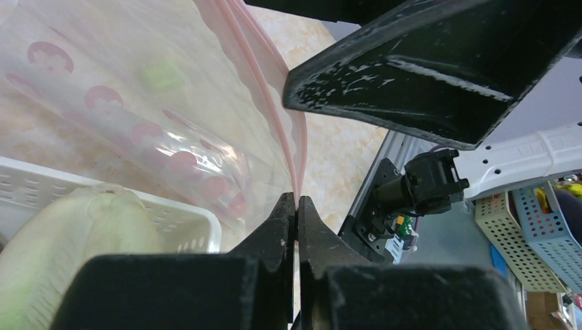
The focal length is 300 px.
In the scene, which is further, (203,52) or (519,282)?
(519,282)

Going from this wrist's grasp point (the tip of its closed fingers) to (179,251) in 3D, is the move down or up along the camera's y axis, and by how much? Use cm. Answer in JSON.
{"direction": "down", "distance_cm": 5.9}

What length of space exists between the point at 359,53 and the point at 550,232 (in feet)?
2.593

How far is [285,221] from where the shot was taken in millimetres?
104

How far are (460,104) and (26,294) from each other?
221 mm

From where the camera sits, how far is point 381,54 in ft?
0.308

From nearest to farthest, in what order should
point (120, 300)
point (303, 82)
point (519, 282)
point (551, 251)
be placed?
point (120, 300) < point (303, 82) < point (551, 251) < point (519, 282)

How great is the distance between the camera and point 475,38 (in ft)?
0.317

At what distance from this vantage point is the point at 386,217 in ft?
1.671

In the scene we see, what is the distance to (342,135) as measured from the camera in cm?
54.7

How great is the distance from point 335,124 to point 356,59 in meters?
0.458

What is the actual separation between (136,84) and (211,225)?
20.1 centimetres

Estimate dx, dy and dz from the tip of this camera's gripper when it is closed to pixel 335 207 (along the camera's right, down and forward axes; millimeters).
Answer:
(63, 48, 319)

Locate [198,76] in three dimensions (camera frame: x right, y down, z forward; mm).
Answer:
(-125, -113, 379)

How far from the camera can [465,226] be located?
0.721 metres

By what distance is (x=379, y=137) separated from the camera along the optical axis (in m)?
0.628

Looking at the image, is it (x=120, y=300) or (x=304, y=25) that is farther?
(x=304, y=25)

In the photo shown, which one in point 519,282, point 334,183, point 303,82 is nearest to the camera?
point 303,82

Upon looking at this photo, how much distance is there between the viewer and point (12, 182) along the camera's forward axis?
197mm

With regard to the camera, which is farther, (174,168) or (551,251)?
(551,251)

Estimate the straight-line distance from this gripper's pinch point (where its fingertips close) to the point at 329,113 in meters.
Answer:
0.057

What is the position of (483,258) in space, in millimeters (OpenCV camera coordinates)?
(461, 228, 721)

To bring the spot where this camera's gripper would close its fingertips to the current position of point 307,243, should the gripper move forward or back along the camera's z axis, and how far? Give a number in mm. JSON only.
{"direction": "back", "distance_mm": 63}

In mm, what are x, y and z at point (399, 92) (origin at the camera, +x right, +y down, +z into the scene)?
(37, -26, 107)

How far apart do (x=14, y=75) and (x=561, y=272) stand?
3.445 feet

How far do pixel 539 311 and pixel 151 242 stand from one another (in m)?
1.017

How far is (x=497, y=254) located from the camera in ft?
2.508
